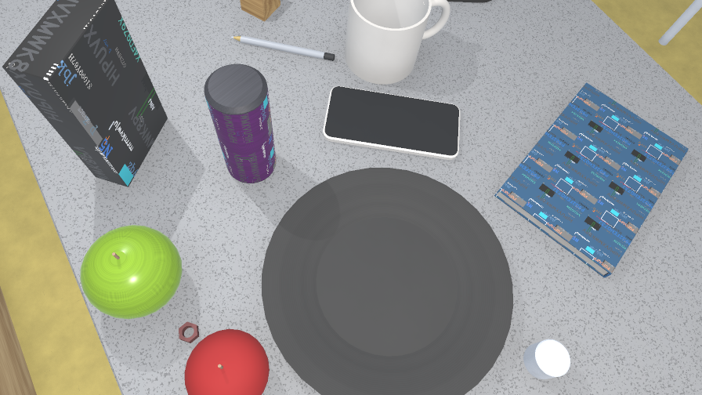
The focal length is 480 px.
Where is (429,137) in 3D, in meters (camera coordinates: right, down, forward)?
(0.090, -0.068, 0.550)

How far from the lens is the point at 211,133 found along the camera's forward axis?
1.764 feet

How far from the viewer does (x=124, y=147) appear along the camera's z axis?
1.544 feet

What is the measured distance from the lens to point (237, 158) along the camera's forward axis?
465mm

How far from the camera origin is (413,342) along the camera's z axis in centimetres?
45.4

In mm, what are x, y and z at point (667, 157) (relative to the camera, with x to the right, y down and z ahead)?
(367, -46, 558)

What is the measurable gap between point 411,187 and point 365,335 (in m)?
0.16

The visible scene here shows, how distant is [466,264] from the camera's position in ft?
1.60

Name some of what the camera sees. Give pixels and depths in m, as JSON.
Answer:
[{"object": "plate", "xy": [387, 287], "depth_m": 0.475}, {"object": "pen", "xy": [285, 48], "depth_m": 0.590}, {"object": "book", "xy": [593, 178], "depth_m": 0.538}, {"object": "box", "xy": [91, 86], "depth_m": 0.395}]

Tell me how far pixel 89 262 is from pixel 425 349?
303 millimetres

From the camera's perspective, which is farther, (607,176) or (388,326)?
(607,176)

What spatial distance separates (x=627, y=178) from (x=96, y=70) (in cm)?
54.6

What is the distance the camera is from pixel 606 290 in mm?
496

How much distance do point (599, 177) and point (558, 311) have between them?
16.4cm

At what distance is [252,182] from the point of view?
1.668 feet

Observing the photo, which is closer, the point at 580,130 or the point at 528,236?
the point at 528,236

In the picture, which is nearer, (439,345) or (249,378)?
(249,378)

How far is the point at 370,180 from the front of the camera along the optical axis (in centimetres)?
51.1
